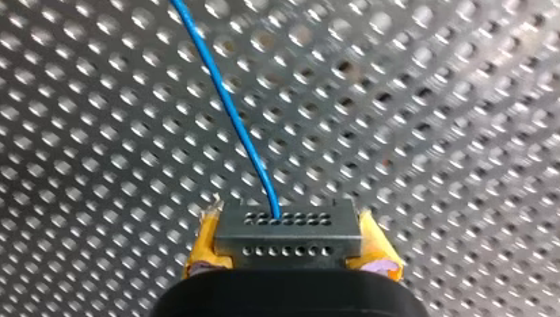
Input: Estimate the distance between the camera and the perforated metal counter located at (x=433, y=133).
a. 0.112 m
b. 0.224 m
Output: b.
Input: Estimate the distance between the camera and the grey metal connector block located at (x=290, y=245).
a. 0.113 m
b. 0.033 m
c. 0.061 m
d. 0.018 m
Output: a.
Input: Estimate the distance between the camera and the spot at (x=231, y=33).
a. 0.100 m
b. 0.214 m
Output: b.
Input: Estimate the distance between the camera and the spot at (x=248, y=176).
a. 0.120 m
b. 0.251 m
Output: b.
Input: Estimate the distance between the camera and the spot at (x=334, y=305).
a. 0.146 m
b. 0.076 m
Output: b.
